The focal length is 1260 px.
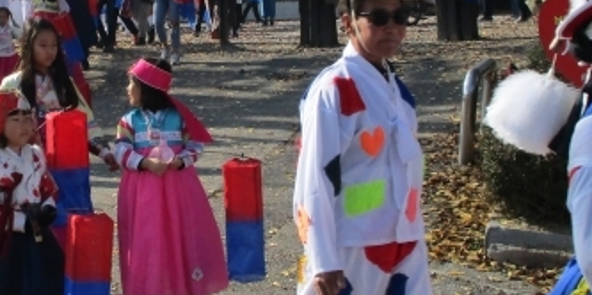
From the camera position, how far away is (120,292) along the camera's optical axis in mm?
7515

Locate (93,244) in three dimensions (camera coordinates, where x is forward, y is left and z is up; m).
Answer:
(5.55, 0.90, -0.43)

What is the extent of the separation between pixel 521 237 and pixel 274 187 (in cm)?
275

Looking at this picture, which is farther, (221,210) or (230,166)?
(221,210)

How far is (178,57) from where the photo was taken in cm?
1827

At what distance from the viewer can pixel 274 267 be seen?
26.2 ft

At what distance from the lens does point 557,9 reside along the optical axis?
7306mm

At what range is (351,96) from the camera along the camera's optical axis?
4.46 m

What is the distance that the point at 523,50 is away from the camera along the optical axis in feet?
56.6

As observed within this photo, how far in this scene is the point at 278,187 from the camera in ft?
33.2

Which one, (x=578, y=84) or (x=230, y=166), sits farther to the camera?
(x=230, y=166)

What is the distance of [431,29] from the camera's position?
73.0 feet

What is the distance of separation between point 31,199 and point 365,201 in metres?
1.97

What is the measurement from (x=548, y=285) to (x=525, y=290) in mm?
180

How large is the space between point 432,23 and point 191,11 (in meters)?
4.78

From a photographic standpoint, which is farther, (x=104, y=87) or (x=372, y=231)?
(x=104, y=87)

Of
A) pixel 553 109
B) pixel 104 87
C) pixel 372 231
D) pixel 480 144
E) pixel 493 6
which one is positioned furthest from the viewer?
pixel 493 6

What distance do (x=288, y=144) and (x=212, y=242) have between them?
5.37 meters

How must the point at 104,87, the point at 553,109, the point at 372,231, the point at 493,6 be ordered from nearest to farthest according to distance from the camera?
the point at 553,109, the point at 372,231, the point at 104,87, the point at 493,6

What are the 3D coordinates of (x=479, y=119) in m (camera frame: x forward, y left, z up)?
(10.78, -1.56, 0.23)

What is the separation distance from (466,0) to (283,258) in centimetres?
1165

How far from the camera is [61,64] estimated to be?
22.3 ft

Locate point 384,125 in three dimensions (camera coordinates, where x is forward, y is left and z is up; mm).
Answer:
(4505, -316, 79)
